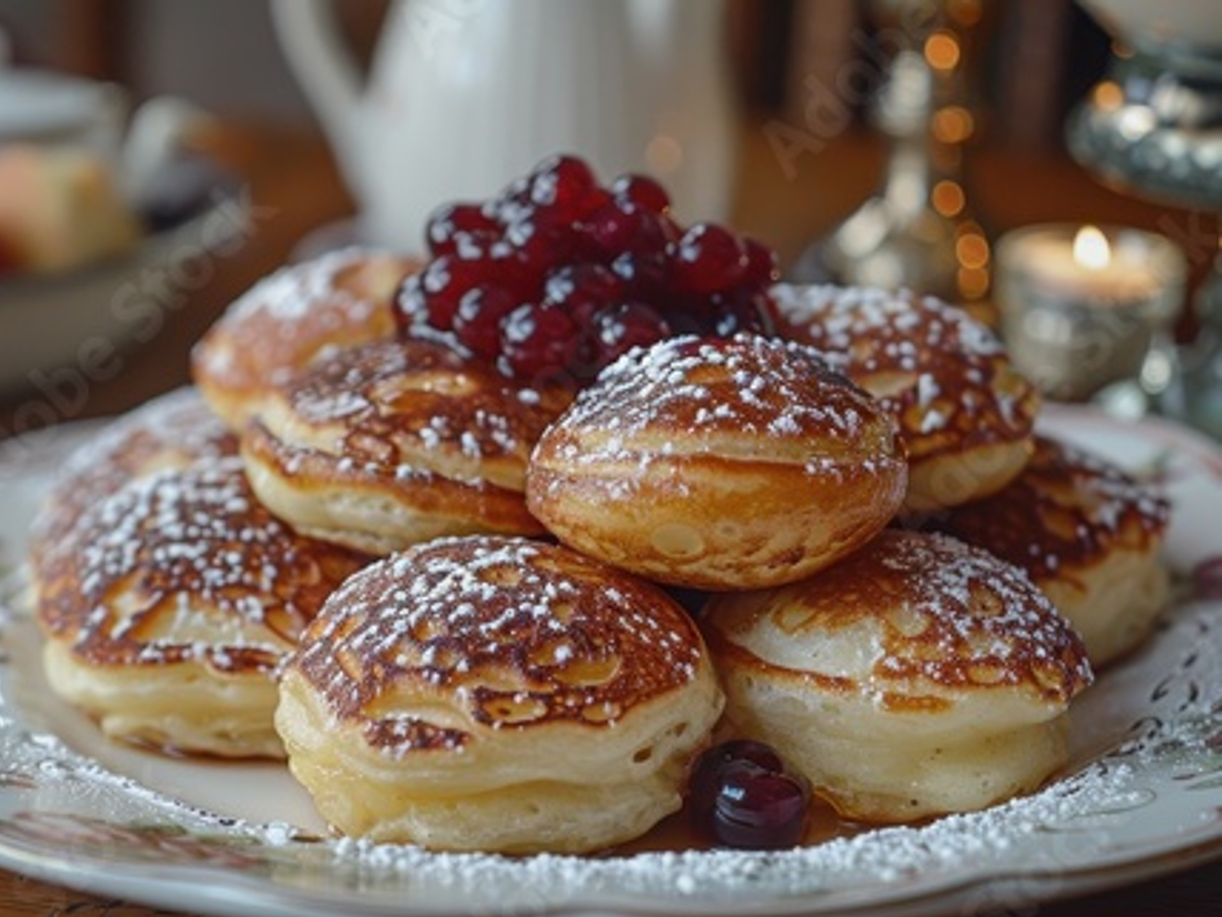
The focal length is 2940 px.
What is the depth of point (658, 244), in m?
0.581
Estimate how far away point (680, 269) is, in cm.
57.8
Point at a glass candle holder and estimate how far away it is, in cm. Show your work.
Position in the image: (1089, 307)
Opposite edges: (997, 295), (1177, 315)
Size in the image = √((1177 − 997)² + (315 − 295)²) = 181 px
Real size ≈ 5.1 cm
Distance from the camera = focal length × real size ÷ size in the image = 2940 × 5.1 ÷ 181 = 82.8 cm
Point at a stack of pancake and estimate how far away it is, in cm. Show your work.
Position in the image: (572, 567)
Opposite edges: (32, 567), (1154, 567)
Size in the image = 1154 − 32 = 1122 px
Real size ≈ 20.5 cm
Distance from the camera = focal length × real size ÷ size in the image = 2940 × 20.5 ÷ 1122 = 53.7 cm
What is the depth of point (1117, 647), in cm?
59.1
